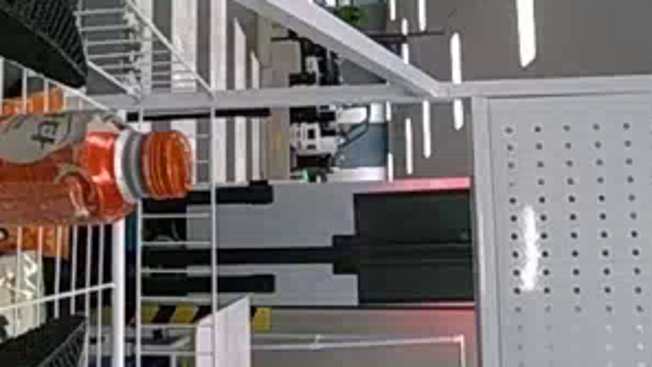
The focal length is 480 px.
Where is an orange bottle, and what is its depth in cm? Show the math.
Pixel: (53, 170)
Edges: (65, 113), (65, 223)
Size in the image = 223 − 113 = 110 px
Real size ≈ 5.9 cm
Distance = focal length × real size / size in the image = 480 × 5.9 / 110 = 25.7 cm
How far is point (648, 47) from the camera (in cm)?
241.1
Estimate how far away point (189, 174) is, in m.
0.270
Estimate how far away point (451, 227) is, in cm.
134.5
